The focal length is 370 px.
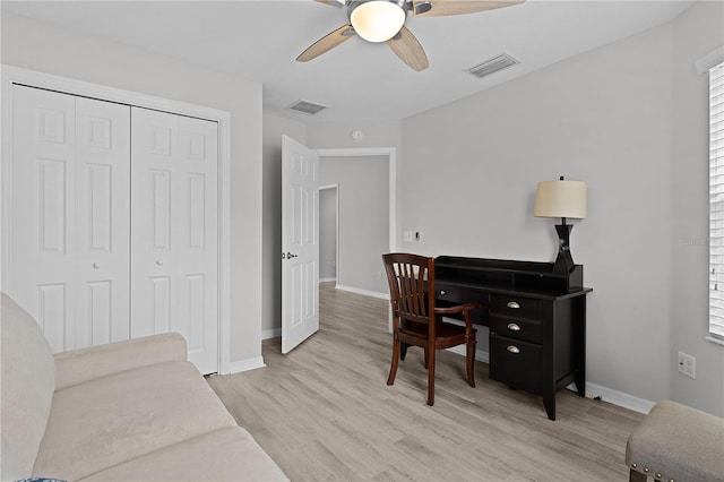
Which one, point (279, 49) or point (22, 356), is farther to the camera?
point (279, 49)

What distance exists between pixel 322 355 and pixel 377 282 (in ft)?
10.3

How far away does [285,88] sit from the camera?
11.3 ft

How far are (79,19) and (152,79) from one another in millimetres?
509

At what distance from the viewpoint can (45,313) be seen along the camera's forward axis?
2371 millimetres

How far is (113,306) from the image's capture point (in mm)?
2619

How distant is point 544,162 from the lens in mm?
3002

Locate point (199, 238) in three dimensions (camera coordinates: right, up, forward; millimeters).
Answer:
(-1305, 23, 3000)

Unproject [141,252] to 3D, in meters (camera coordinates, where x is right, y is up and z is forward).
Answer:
(-1.61, -0.09, 2.73)

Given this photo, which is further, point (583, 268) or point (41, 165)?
point (583, 268)

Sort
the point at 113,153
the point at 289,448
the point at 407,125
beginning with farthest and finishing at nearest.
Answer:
1. the point at 407,125
2. the point at 113,153
3. the point at 289,448

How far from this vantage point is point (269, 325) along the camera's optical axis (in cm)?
423

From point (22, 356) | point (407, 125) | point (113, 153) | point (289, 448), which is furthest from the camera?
point (407, 125)

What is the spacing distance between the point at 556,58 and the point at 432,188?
1.58m

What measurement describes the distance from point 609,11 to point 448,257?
223 cm

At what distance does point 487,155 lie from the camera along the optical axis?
3434mm

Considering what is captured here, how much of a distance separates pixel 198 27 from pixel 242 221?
1.45m

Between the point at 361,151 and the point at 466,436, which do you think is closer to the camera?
the point at 466,436

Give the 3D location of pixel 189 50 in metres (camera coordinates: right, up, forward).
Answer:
(-1.25, 1.38, 2.71)

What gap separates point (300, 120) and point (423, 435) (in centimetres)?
357

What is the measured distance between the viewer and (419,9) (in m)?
1.79

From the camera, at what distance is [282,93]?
356cm

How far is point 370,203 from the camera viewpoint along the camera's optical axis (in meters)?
6.71
